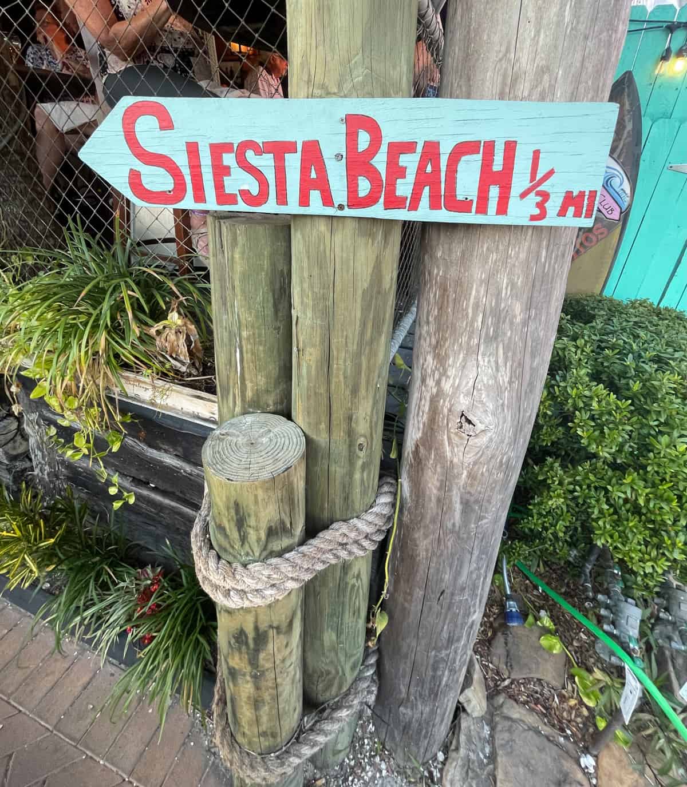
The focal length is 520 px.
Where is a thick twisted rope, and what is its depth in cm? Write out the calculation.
Position in the image: (291, 563)
Opposite edges: (200, 583), (391, 521)
Apparent size = sqrt((391 - 200)**2 + (583 - 521)**2) = 201 px
True size ~ 31.5 cm
Depth = focal length * true size / apparent size = 520 * 31.5 / 201 = 81.5 cm
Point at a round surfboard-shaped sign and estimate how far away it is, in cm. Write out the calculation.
Position in the image: (611, 195)
Opposite edges: (587, 291), (631, 72)
Apparent size = sqrt((631 - 587)**2 + (291 - 72)**2) = 223 px
True size ~ 88.8 cm
Depth = focal length * true size / apparent size = 520 * 88.8 / 223 = 207.1 cm
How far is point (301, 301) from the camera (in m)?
0.74
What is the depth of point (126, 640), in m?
1.43
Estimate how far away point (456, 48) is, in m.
0.66
